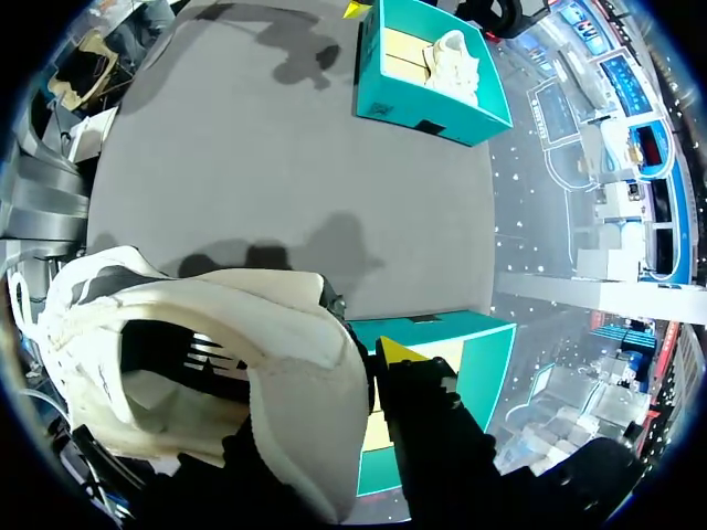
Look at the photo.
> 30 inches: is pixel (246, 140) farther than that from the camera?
no
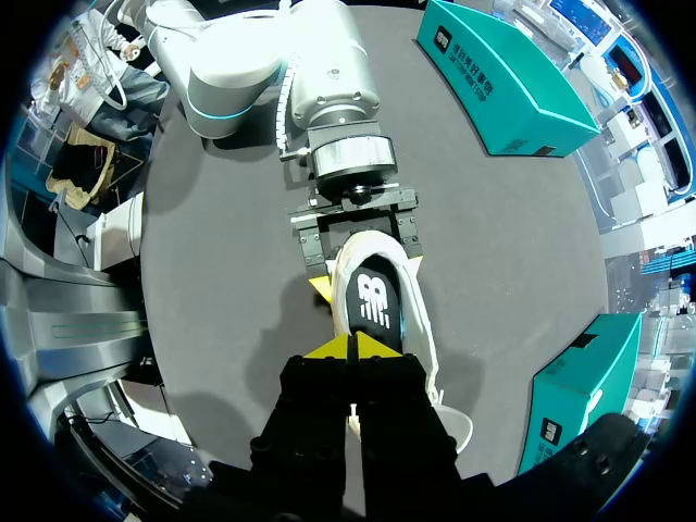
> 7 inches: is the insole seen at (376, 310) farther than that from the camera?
yes
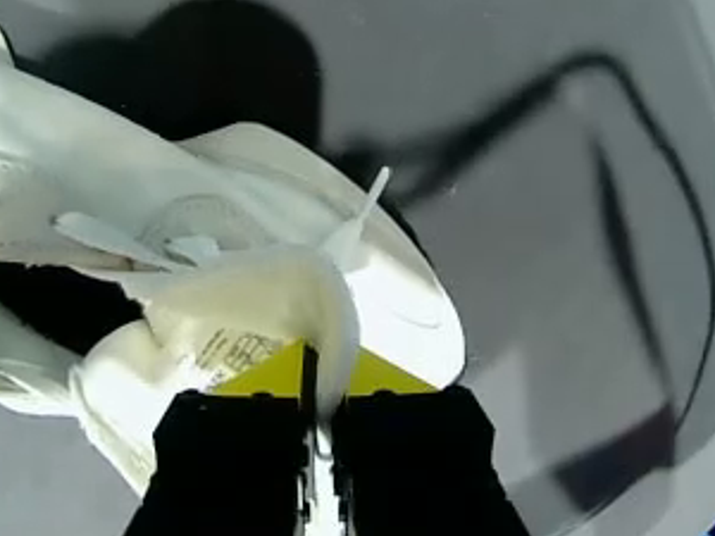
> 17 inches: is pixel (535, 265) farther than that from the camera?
no
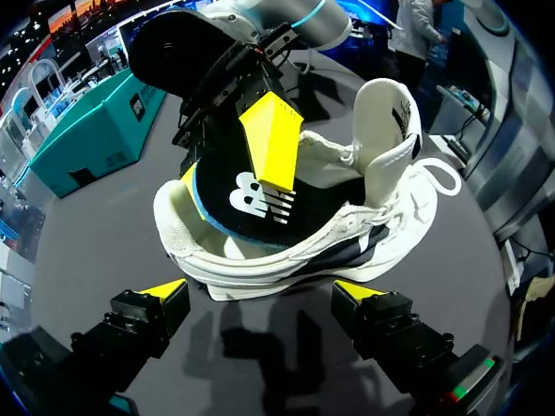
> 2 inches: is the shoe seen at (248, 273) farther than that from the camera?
yes
